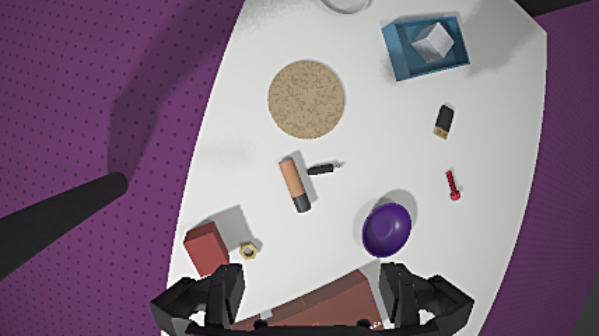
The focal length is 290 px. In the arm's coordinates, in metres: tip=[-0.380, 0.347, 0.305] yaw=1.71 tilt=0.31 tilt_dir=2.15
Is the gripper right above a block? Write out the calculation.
Block: at (206, 248)
Where the gripper would land: (260, 192)
Offset right in the image: about -0.066 m
Offset up in the image: about -0.050 m
Image right, in the arm's axes = (cos(yaw), sin(yaw)) = (cos(1.71), sin(1.71)) = (-0.139, 0.990)
Image up, in the arm's axes = (-sin(yaw), cos(yaw)) = (-0.990, -0.139)
Move = offset right * image right + offset up * image up = -0.066 * (-0.139, 0.990) + (-0.050) * (-0.990, -0.139) = (0.059, -0.058) m
Goal = tip + move = (-0.380, 0.347) + (0.059, -0.058) = (-0.321, 0.289) m
Distance to move = sqrt(0.059^2 + (-0.058)^2) = 0.083 m
Lined up (within 0.02 m)? 0.083 >= 0.02, so no
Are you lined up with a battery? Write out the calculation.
Battery: at (294, 185)
Where the gripper would land: (260, 192)
Offset right in the image: about 0.038 m
Offset up in the image: about 0.010 m
Image right, in the arm's axes = (cos(yaw), sin(yaw)) = (cos(1.71), sin(1.71)) = (-0.139, 0.990)
Image up, in the arm's axes = (-sin(yaw), cos(yaw)) = (-0.990, -0.139)
Move = offset right * image right + offset up * image up = 0.038 * (-0.139, 0.990) + 0.010 * (-0.990, -0.139) = (-0.015, 0.036) m
Goal = tip + move = (-0.380, 0.347) + (-0.015, 0.036) = (-0.395, 0.383) m
Distance to move = sqrt((-0.015)^2 + 0.036^2) = 0.039 m
Lined up (within 0.02 m)? 0.039 >= 0.02, so no
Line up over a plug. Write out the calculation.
Plug: at (322, 170)
Where the gripper would land: (260, 192)
Offset right in the image: about 0.074 m
Offset up in the image: about 0.025 m
Image right, in the arm's axes = (cos(yaw), sin(yaw)) = (cos(1.71), sin(1.71)) = (-0.139, 0.990)
Image up, in the arm's axes = (-sin(yaw), cos(yaw)) = (-0.990, -0.139)
Move = offset right * image right + offset up * image up = 0.074 * (-0.139, 0.990) + 0.025 * (-0.990, -0.139) = (-0.035, 0.070) m
Goal = tip + move = (-0.380, 0.347) + (-0.035, 0.070) = (-0.415, 0.417) m
Distance to move = sqrt((-0.035)^2 + 0.070^2) = 0.078 m
Already lined up (within 0.02 m)? 0.078 >= 0.02, so no
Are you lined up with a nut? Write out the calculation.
Nut: at (248, 255)
Where the gripper would land: (260, 192)
Offset right in the image: about -0.019 m
Offset up in the image: about -0.077 m
Image right, in the arm's axes = (cos(yaw), sin(yaw)) = (cos(1.71), sin(1.71)) = (-0.139, 0.990)
Image up, in the arm's axes = (-sin(yaw), cos(yaw)) = (-0.990, -0.139)
Move = offset right * image right + offset up * image up = -0.019 * (-0.139, 0.990) + (-0.077) * (-0.990, -0.139) = (0.079, -0.008) m
Goal = tip + move = (-0.380, 0.347) + (0.079, -0.008) = (-0.301, 0.339) m
Distance to move = sqrt(0.079^2 + (-0.008)^2) = 0.079 m
Lined up (within 0.02 m)? 0.079 >= 0.02, so no
